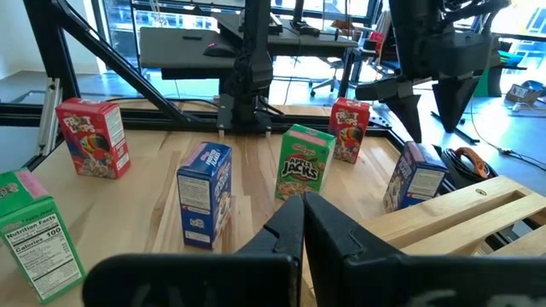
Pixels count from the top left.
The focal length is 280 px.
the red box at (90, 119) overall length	4.9 inches.
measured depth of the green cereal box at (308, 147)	15.8 inches.
